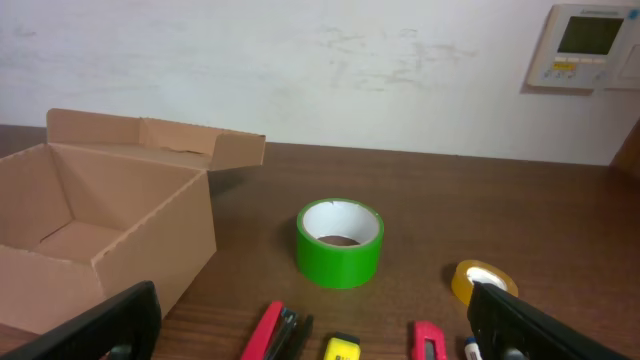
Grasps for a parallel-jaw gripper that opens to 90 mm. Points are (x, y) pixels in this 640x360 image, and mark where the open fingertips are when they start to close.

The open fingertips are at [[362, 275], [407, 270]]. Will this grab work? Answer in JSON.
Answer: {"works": false, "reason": "finger_hits_object"}

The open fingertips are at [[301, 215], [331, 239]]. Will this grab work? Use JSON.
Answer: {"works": true}

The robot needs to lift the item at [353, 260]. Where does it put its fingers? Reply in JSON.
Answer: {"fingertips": [[276, 235], [334, 239]]}

